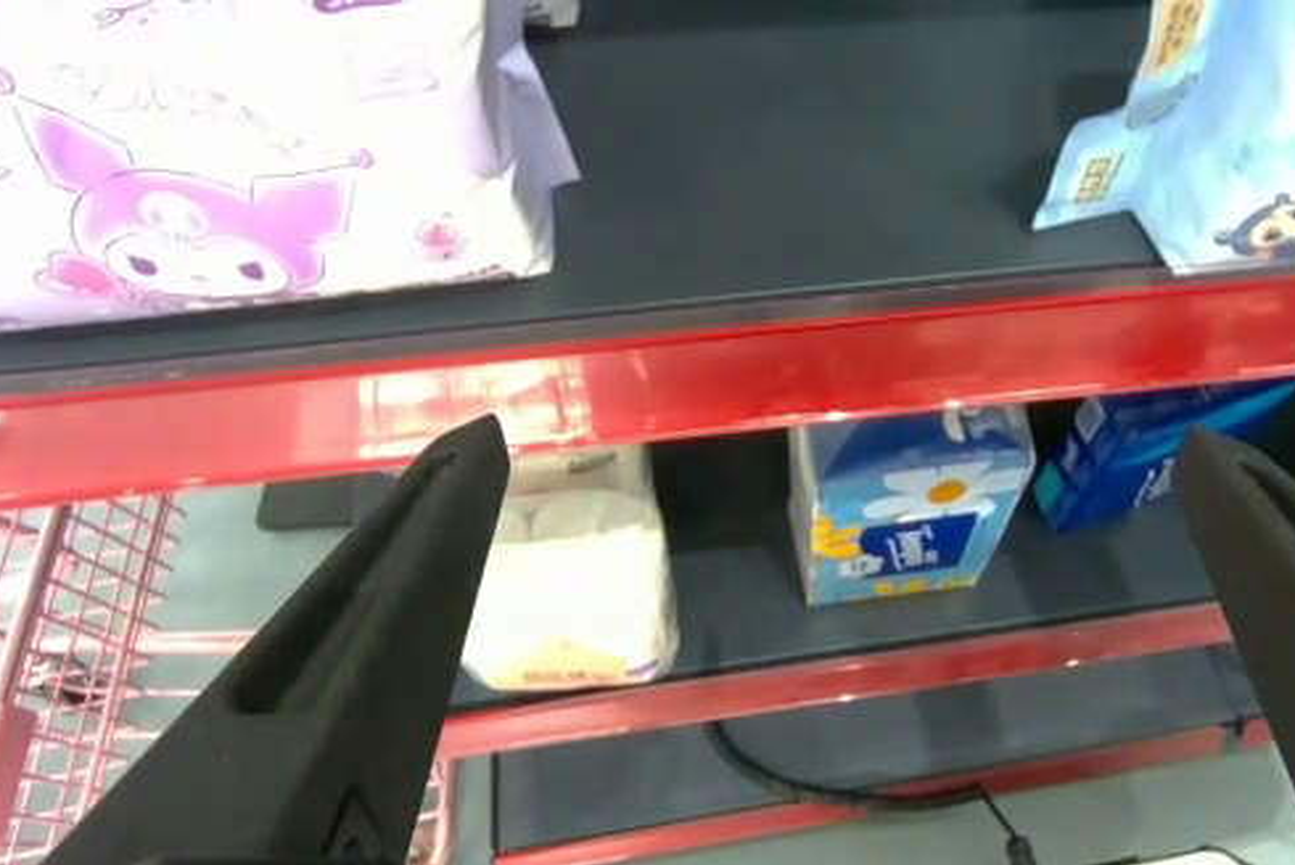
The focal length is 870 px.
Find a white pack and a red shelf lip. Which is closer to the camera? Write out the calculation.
White pack: pixel (572, 583), depth ≈ 54.6 cm
Red shelf lip: pixel (810, 384), depth ≈ 30.2 cm
Comparison: 30.2 < 54.6
Closer to the camera: red shelf lip
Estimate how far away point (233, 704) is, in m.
0.074
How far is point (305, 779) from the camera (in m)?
0.068
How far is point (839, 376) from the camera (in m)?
0.303
